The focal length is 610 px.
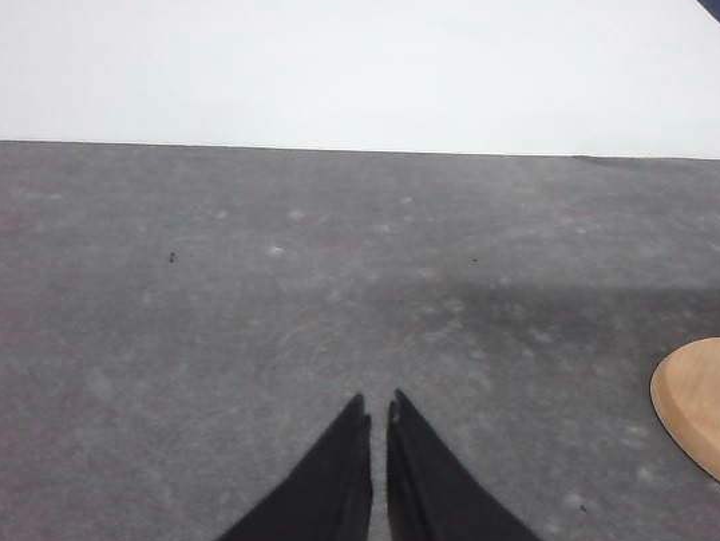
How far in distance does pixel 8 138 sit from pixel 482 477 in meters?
0.646

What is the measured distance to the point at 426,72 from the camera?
0.696 m

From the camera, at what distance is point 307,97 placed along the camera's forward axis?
696 millimetres

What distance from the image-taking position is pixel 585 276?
480 millimetres

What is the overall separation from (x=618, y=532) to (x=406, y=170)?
0.479 m

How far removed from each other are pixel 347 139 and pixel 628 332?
42.1 cm

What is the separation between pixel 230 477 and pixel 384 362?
0.388 ft

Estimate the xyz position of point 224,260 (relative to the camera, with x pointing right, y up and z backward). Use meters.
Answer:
(-0.104, 0.008, -0.471)

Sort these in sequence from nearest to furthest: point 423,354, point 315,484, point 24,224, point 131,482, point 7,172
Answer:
point 315,484 → point 131,482 → point 423,354 → point 24,224 → point 7,172

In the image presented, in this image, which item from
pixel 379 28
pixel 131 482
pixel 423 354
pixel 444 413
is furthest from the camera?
pixel 379 28

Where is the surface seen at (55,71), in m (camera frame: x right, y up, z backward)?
(-0.323, 0.211, -0.659)

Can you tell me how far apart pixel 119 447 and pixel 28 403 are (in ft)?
0.205

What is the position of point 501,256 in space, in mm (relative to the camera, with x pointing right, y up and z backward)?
(118, 12, -504)

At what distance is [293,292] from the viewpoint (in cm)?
43.2

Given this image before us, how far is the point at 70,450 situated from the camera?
0.959 ft

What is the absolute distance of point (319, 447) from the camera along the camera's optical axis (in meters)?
0.103

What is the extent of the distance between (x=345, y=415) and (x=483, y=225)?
46.6cm

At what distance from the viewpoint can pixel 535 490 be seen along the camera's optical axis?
28.4 cm

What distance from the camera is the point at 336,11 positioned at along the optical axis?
656 millimetres

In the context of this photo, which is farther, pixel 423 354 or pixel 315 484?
pixel 423 354

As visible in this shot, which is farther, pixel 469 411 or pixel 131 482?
pixel 469 411

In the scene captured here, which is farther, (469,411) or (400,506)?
(469,411)

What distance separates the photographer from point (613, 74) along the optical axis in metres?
0.719
